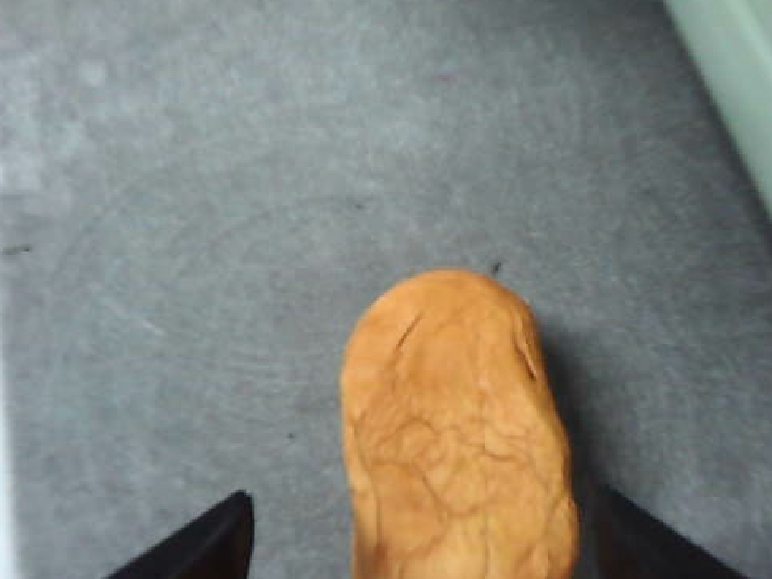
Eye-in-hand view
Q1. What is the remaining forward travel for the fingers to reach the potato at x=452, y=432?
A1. 2.4 cm from the fingertips.

